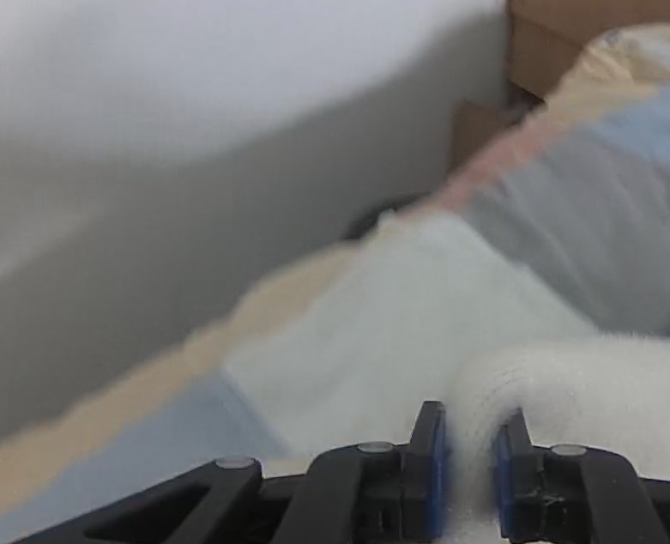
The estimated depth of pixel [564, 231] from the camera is 42.9 centimeters.
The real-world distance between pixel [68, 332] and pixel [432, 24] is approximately 69.2 centimeters.
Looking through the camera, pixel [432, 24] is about 93.1 centimeters away.
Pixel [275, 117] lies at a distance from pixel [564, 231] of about 53.1 centimeters.
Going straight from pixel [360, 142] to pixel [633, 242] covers 61.6 centimeters.
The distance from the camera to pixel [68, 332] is 83.8 centimeters.
